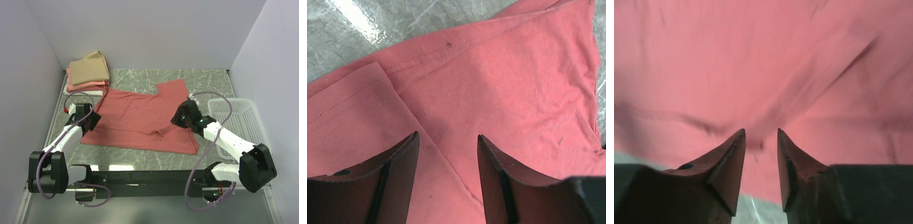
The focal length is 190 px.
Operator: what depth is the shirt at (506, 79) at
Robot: About 229 millimetres.
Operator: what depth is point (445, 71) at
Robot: About 189 millimetres.
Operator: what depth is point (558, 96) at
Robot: About 287 millimetres.
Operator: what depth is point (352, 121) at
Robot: About 161 millimetres.
